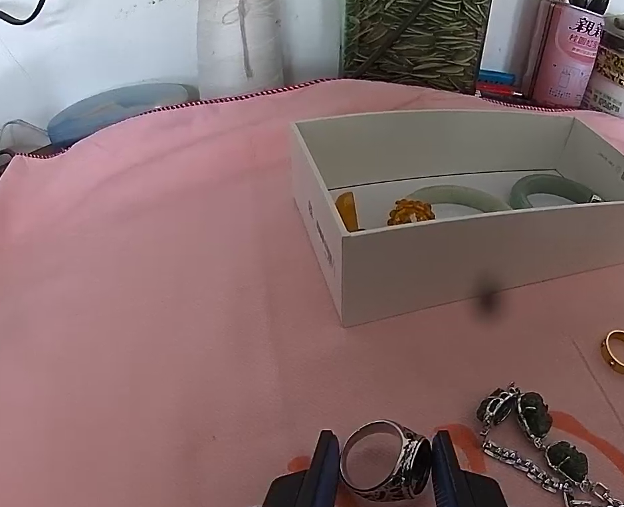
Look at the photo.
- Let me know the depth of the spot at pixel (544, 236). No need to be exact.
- Approximately 15cm.
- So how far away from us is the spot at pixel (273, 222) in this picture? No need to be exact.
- Looks like 21cm.
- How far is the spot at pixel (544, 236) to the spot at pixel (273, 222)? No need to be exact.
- Just about 13cm.
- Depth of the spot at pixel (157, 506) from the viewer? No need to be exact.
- Its depth is about 11cm.
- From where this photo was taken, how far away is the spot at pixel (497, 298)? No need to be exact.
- Depth: 17cm.
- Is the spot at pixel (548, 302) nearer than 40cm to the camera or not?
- Yes
